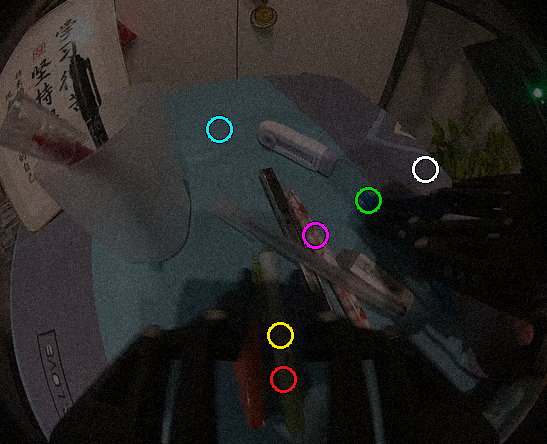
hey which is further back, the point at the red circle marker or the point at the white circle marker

The point at the white circle marker

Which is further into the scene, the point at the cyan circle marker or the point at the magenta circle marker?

The point at the cyan circle marker

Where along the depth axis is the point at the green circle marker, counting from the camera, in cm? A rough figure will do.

Approx. 16 cm

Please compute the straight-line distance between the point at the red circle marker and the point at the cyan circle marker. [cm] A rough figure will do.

Approx. 22 cm

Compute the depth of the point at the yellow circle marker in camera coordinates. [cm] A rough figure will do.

Approx. 10 cm

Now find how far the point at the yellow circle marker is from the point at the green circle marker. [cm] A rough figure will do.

Approx. 12 cm

